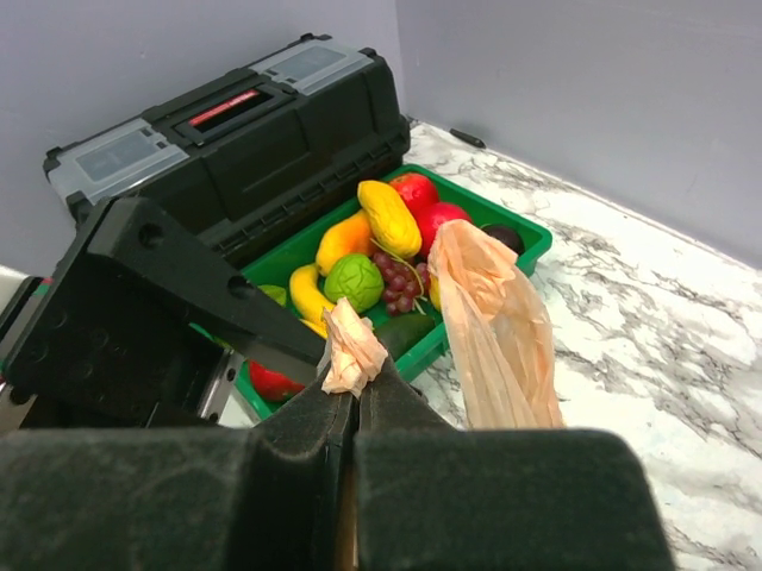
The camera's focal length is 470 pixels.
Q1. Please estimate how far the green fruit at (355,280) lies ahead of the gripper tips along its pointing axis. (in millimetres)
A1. approximately 266 mm

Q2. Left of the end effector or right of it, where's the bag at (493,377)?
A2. right

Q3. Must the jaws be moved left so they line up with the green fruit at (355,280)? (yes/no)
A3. yes

